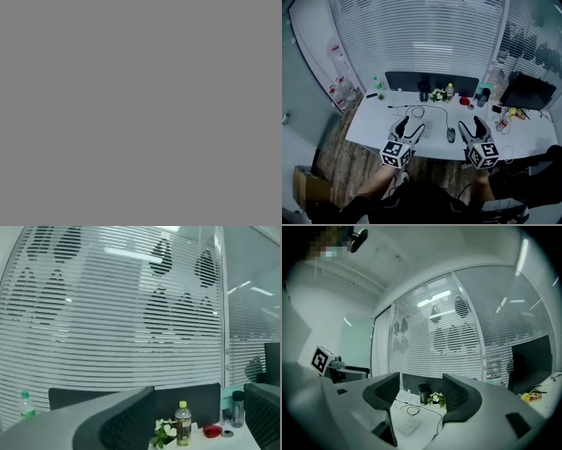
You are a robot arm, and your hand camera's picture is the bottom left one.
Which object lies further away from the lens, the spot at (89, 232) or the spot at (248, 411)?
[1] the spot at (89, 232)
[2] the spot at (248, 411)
1
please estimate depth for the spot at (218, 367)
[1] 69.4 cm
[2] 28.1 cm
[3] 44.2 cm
1
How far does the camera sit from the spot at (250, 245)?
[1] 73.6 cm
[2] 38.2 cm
1
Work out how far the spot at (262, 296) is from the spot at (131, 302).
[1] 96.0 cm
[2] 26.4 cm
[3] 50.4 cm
1
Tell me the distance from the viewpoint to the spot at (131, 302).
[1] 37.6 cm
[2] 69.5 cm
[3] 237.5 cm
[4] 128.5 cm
2
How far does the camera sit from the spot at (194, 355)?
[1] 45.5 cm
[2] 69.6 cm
2
